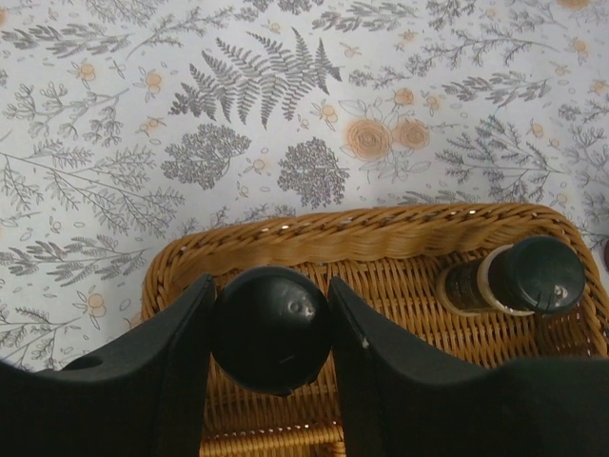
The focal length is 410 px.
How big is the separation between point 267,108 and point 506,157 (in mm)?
216

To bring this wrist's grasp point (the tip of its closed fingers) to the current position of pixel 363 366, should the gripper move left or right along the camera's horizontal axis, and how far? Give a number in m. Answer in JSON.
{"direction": "right", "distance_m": 0.024}

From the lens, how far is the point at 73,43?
0.350 meters

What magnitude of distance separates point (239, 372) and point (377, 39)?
0.361m

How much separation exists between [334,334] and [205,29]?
34.2 cm

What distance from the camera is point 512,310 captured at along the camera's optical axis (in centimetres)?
22.7

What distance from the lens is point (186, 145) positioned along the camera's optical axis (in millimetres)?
335

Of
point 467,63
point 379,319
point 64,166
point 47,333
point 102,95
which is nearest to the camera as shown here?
point 379,319

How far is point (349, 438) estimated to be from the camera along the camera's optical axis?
4.24 inches

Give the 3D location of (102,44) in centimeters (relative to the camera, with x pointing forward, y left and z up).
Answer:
(35.4, 18.1, 16.5)

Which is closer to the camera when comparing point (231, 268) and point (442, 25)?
point (231, 268)

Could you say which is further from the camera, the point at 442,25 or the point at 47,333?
the point at 442,25

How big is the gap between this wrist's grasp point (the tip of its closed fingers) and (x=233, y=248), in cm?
11.2

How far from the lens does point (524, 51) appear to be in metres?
0.415

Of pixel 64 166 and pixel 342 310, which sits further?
pixel 64 166

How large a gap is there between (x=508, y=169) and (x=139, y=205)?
316 millimetres

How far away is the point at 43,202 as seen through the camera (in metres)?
0.305

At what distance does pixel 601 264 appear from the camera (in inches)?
13.96

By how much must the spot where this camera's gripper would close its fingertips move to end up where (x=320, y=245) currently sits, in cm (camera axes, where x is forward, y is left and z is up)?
(13.3, -2.2, 0.9)

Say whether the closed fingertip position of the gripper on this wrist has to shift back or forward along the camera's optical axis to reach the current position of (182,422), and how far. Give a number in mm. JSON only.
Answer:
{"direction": "back", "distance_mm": 63}

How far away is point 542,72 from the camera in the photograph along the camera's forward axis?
0.409m

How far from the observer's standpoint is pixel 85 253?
0.976ft

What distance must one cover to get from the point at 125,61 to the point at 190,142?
3.94 inches

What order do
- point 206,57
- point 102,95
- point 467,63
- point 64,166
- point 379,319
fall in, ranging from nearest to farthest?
1. point 379,319
2. point 64,166
3. point 102,95
4. point 206,57
5. point 467,63

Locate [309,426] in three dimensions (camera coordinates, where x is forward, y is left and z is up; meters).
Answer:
(0.265, -0.003, -0.129)

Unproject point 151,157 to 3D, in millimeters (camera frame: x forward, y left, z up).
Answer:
(328, 125, 58)
